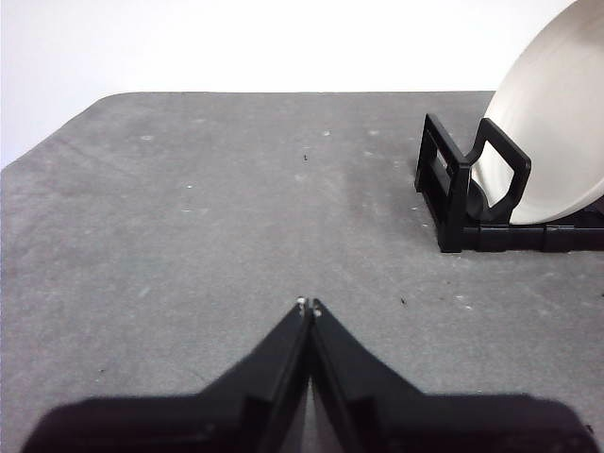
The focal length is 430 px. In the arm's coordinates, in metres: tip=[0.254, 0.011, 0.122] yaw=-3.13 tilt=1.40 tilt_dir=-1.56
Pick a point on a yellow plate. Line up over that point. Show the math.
Yellow plate: pixel (557, 132)
Spot straight below the gripper: below the image
Error right in the image: about 0.214 m
Error up in the image: about 0.262 m
Image right, in the arm's axes = (cos(yaw), sin(yaw)) = (cos(-3.13), sin(-3.13)) = (-1.000, -0.012)
Image up, in the arm's axes = (-sin(yaw), cos(yaw)) = (0.012, -1.000)
Move = error right * image right + error up * image up = 0.214 * (-1.000, -0.012) + 0.262 * (0.012, -1.000) = (-0.211, -0.265) m
Goal = tip + move = (0.254, 0.011) + (-0.211, -0.265) = (0.043, -0.254) m
Distance to move = sqrt((-0.211)^2 + (-0.265)^2) = 0.339 m
Lined up already (within 0.02 m)? 0.339 >= 0.02, so no
